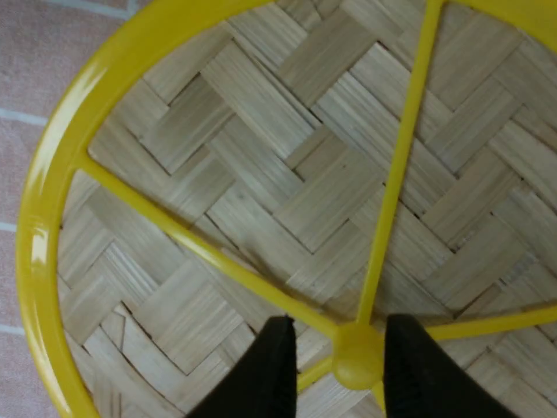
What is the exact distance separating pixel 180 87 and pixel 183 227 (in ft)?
0.14

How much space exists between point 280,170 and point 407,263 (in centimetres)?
4.9

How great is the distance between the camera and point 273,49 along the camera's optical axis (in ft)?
0.50

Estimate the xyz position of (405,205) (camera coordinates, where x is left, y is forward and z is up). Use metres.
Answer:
(-0.039, 0.159, 0.001)

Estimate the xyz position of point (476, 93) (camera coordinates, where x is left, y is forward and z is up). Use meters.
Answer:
(-0.057, 0.149, 0.033)

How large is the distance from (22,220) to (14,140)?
0.03 meters

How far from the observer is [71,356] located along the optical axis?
18.9 cm

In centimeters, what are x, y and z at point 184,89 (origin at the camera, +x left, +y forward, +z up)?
(2.7, 15.9, 3.5)

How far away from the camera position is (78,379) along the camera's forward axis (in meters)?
0.19

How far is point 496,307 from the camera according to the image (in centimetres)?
16.2

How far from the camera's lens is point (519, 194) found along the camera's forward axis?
0.504 feet

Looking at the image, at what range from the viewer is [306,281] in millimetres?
169

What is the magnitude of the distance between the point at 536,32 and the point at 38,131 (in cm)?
15.4

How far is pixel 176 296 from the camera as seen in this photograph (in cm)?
17.8

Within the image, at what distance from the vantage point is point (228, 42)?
0.509 ft

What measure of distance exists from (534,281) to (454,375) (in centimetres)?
8.9

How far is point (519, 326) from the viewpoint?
0.16m

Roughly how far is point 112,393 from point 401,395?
126mm
